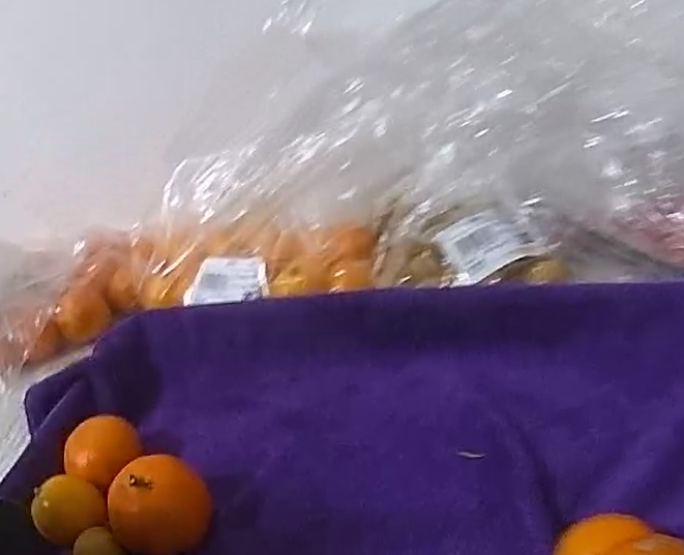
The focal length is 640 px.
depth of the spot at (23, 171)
50.3 centimeters

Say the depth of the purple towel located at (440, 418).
26.8 centimeters

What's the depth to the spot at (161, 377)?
34.2 centimeters

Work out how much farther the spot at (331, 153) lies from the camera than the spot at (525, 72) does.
5.4 centimeters

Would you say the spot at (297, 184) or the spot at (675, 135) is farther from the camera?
the spot at (297, 184)

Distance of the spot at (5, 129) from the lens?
48.7 centimeters

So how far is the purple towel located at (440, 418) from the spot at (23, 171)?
42.8 centimeters

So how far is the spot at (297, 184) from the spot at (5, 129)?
28.2 centimeters

